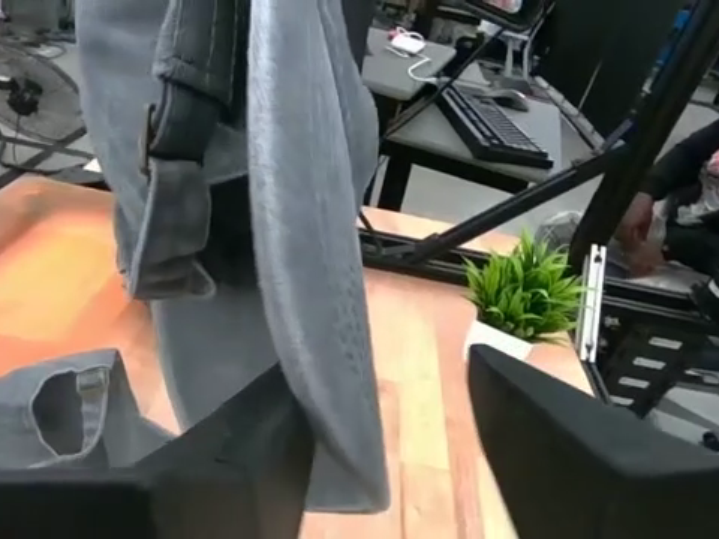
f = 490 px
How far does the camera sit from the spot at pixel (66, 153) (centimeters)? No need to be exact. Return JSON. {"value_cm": 251}
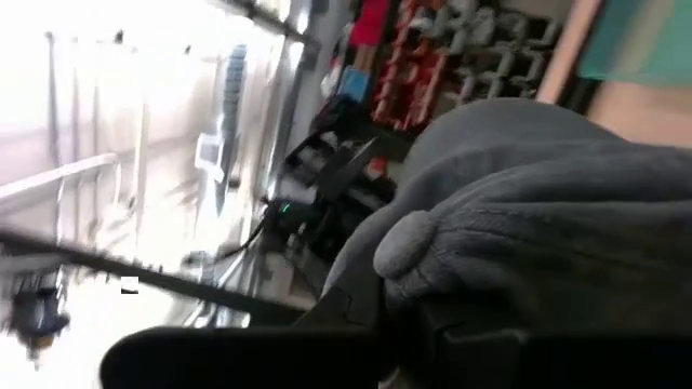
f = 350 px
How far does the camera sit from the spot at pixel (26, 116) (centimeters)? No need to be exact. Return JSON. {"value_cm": 217}
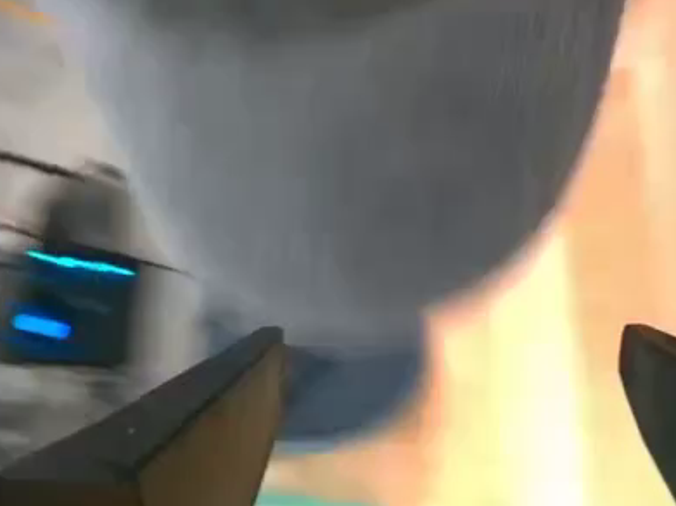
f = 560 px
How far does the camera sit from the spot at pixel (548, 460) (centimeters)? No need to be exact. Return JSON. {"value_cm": 29}
